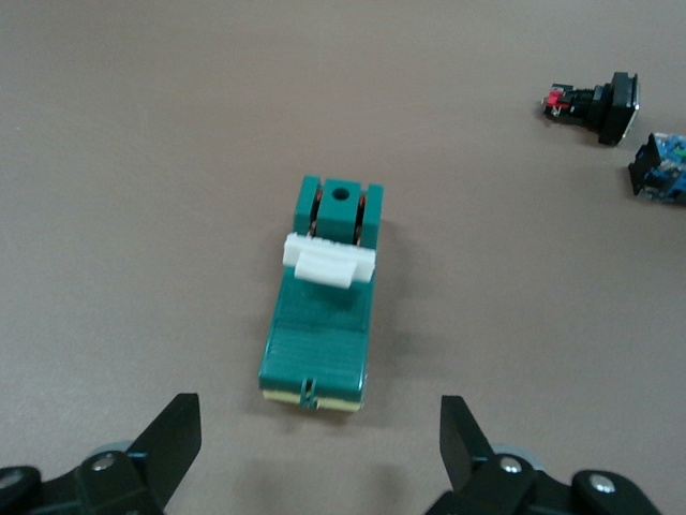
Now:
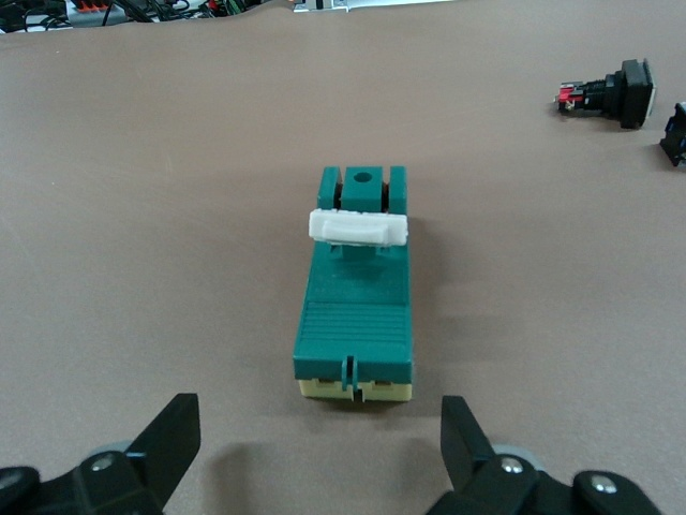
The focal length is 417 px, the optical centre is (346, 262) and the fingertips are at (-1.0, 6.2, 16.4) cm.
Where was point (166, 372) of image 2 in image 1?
[142, 363]
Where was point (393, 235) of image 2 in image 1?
[360, 273]
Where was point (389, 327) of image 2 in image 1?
[347, 354]
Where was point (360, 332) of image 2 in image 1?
[321, 356]
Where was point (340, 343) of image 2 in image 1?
[302, 365]
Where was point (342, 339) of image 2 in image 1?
[304, 361]
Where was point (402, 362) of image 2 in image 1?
[353, 388]
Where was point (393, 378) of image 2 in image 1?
[345, 398]
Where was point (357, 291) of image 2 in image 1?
[323, 312]
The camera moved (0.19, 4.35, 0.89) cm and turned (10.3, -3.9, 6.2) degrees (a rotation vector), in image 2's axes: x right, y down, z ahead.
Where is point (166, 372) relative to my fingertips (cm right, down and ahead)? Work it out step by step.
In image 1: (142, 363)
Lens distortion: small
Corrected for the turn = (142, 363) rotated by (-10.3, 3.9, -6.2) degrees = (180, 464)
Disparity in y = 464 - 372 = 92 px
Pixels from centre = 464 - 262 = 202 px
Depth = (focal length * move down - pixels from centre * move ahead) / disparity = (417 * 4.35 - 202 * 0.89) / 92 = (1813.95 - 179.78) / 92 = 1634.17 / 92 = 17.8 cm
Right of the camera = (x - centre x) * depth / focal length = (166 - 346) * 17.8 / 417 = -7.7 cm
Down from the camera = (y - centre y) * depth / focal length = (372 - 262) * 17.8 / 417 = 4.7 cm
From the fingertips = (right, down, depth) - fingertips = (-7.7, 4.7, 17.8) - (-1.0, 6.2, 16.4) = (-6.7, -1.5, 1.4) cm
Between the fingers? no
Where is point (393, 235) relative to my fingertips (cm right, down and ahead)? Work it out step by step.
In image 1: (360, 273)
Lens distortion: small
Corrected for the turn = (360, 273) rotated by (-10.3, 3.9, -6.2) degrees = (394, 346)
Disparity in y = 346 - 235 = 111 px
Pixels from centre = 346 - 262 = 84 px
Depth = (focal length * move down - pixels from centre * move ahead) / disparity = (417 * 4.35 - 84 * 0.89) / 111 = (1813.95 - 74.76) / 111 = 1739.19 / 111 = 15.7 cm
Right of the camera = (x - centre x) * depth / focal length = (393 - 346) * 15.7 / 417 = 1.8 cm
Down from the camera = (y - centre y) * depth / focal length = (235 - 262) * 15.7 / 417 = -1.0 cm
From the fingertips = (right, down, depth) - fingertips = (1.8, -1.0, 15.7) - (-1.0, 6.2, 16.4) = (2.8, -7.2, -0.7) cm
Between the fingers? no
